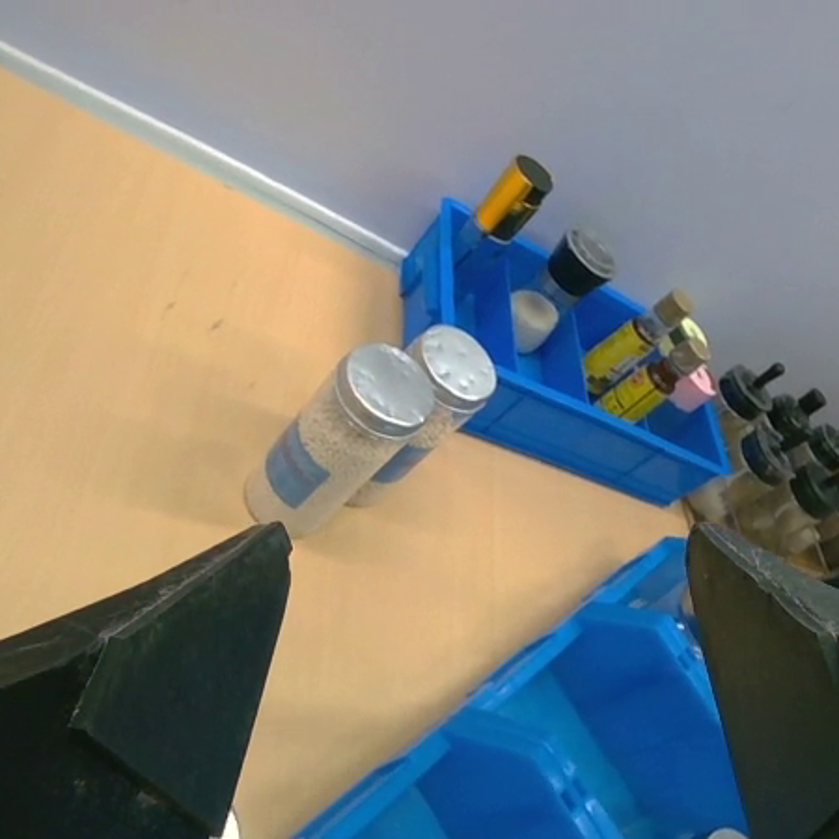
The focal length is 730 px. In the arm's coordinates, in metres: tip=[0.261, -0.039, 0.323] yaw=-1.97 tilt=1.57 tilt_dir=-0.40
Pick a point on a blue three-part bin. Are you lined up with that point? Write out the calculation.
Blue three-part bin: pixel (455, 811)
Where the gripper would land, going straight down: (109, 825)
Offset right in the image ≈ 0.185 m
Offset up in the image ≈ 0.027 m
Image right, in the arm's axes = (cos(yaw), sin(yaw)) = (cos(-1.97), sin(-1.97)) = (-0.389, -0.921)
Image up, in the arm's axes = (-sin(yaw), cos(yaw)) = (0.921, -0.389)
Move = offset right × image right + offset up × image up = 0.185 × (-0.389, -0.921) + 0.027 × (0.921, -0.389) = (-0.047, -0.181) m
Target = tip + move = (0.261, -0.039) + (-0.047, -0.181) = (0.214, -0.220) m
Length of the move = √((-0.047)² + (-0.181)²) = 0.187 m
Lined up (within 0.02 m)? 0.187 ≥ 0.02, so no
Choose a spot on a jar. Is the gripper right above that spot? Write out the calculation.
Jar: pixel (371, 405)
Where the gripper would land, going straight down: (109, 825)
Offset right in the image ≈ 0.039 m
Offset up in the image ≈ 0.186 m
Image right, in the arm's axes = (cos(yaw), sin(yaw)) = (cos(-1.97), sin(-1.97)) = (-0.389, -0.921)
Image up, in the arm's axes = (-sin(yaw), cos(yaw)) = (0.921, -0.389)
Move = offset right × image right + offset up × image up = 0.039 × (-0.389, -0.921) + 0.186 × (0.921, -0.389) = (0.156, -0.108) m
Target = tip + move = (0.261, -0.039) + (0.156, -0.108) = (0.417, -0.147) m
Length of the move = √(0.156² + (-0.108)²) = 0.190 m
Lined up (within 0.02 m)? 0.190 ≥ 0.02, so no
